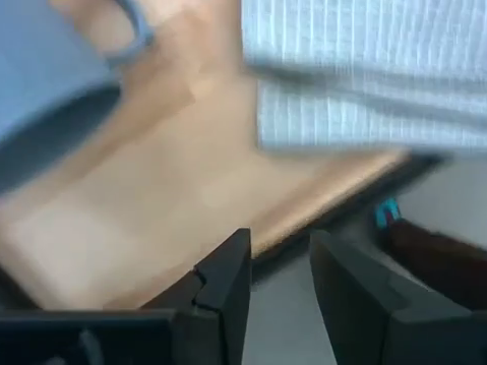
Question: If the blue-grey handled mug at (21,84) were put where the handle at (123,56) is and the handle at (123,56) where the blue-grey handled mug at (21,84) is, would the handle at (123,56) be moving away from the camera?
Answer: No.

Question: The handle at (123,56) would linger in the frame longest under a pan in which direction, right or left?
Answer: Left.

Question: If you had to point to where the grey cloth at (392,71) is, would you point left or right of centre?
Answer: Right.

